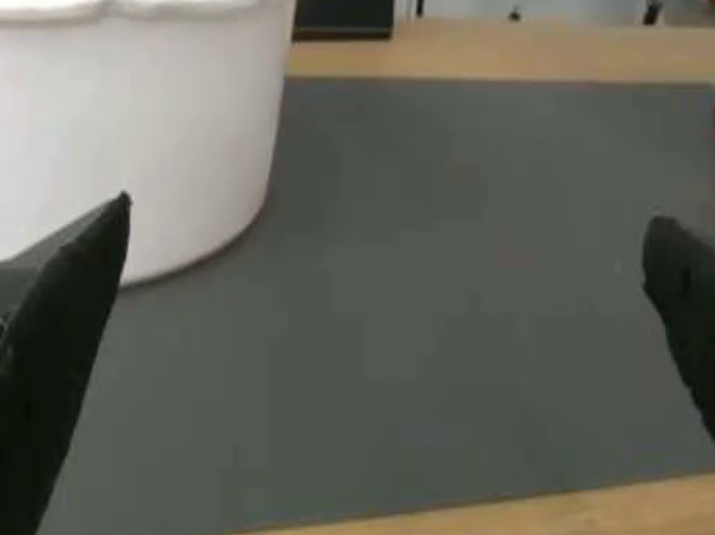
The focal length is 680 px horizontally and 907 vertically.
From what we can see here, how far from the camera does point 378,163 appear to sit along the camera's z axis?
0.408m

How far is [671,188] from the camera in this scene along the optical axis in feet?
1.366

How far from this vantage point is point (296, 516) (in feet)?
0.637

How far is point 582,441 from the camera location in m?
0.229

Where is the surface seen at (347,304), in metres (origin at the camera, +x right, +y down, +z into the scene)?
(-0.004, 0.012, 0.282)

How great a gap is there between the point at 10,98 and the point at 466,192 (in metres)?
0.242

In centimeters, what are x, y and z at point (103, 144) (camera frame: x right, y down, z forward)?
(-9.3, -3.4, 24.0)

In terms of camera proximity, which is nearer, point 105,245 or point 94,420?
point 105,245

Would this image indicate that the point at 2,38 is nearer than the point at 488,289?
Yes

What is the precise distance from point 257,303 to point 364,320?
0.044 m

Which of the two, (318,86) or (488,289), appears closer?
(488,289)

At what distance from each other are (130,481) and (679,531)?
6.47 inches

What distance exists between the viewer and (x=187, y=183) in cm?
26.9

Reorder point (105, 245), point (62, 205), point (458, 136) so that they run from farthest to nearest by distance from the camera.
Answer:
1. point (458, 136)
2. point (62, 205)
3. point (105, 245)

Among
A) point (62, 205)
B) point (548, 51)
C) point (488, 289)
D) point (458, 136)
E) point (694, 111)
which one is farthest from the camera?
point (548, 51)

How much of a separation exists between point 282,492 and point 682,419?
0.472 feet

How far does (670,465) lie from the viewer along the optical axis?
225mm

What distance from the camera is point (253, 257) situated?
305 millimetres

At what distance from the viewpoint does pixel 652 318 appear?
0.295m

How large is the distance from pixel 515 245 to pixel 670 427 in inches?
4.59

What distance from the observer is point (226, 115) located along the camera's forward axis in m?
0.270

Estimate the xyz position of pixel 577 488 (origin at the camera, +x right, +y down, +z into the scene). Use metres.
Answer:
(0.068, 0.051, 0.213)

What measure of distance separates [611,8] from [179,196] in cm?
347.5
